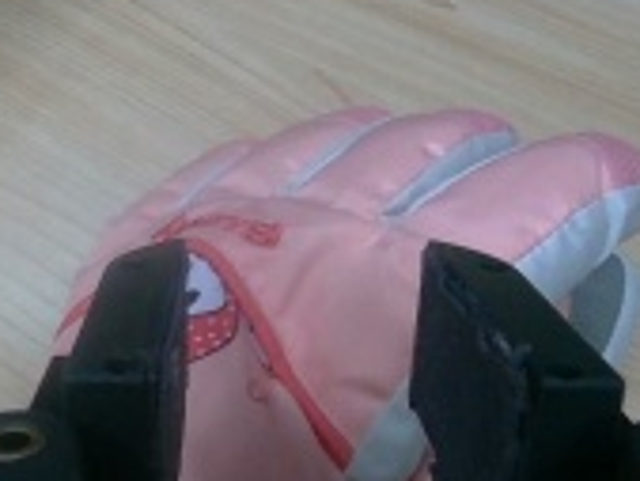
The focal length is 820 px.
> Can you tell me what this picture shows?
A padded pink glove with pale grey parts lies on a light wooden surface, with two black gripper jaws in front of it.
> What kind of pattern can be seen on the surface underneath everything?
A light wood grain
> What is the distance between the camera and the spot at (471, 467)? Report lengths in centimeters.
8.9
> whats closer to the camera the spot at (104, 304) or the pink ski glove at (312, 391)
spot at (104, 304)
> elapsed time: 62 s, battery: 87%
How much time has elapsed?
62 seconds
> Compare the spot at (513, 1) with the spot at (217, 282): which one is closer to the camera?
spot at (217, 282)
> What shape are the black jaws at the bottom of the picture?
They are chunky and block-like, with flat faces and angled edges.
